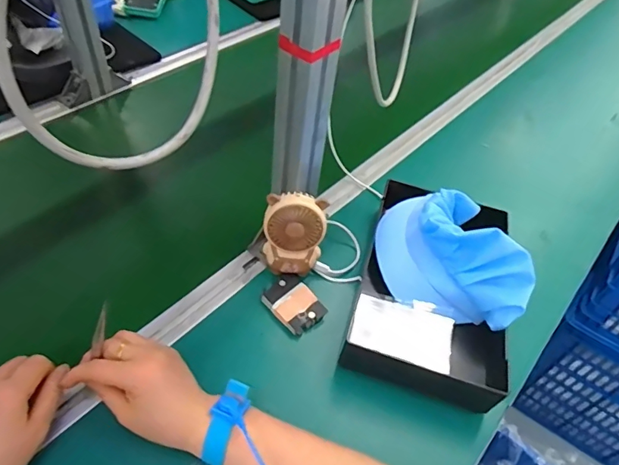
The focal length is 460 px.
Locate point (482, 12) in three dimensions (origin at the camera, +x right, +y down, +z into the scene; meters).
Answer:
(0.682, -0.869, 1.838)

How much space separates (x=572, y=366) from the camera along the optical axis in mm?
1140

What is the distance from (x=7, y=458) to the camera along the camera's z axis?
374 mm

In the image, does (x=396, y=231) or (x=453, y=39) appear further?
(x=453, y=39)

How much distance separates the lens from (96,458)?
416 mm

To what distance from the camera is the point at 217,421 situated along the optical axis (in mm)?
402

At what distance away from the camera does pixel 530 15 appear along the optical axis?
2099 mm

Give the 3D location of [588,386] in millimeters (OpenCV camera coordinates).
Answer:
(689, 381, 1159)

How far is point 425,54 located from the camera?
61.59 inches

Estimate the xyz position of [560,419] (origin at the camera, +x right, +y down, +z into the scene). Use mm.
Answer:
(691, 515, 1288)

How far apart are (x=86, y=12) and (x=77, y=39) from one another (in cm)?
5.8

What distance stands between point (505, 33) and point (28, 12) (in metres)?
2.06

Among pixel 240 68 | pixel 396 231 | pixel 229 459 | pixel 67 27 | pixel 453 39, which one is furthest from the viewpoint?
pixel 453 39

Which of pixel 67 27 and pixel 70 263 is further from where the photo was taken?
pixel 67 27

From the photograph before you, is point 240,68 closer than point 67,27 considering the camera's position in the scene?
No

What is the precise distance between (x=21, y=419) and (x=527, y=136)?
0.91m

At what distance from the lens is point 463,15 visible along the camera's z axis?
1.73m

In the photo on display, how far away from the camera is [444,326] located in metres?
0.54

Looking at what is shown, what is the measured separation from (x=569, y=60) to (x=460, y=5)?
26.72 inches

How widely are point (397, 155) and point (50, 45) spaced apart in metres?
0.69

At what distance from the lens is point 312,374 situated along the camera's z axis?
504mm

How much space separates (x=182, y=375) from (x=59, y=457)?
0.14 meters

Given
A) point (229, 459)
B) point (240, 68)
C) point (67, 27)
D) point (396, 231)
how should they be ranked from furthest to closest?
point (240, 68) > point (67, 27) > point (396, 231) > point (229, 459)
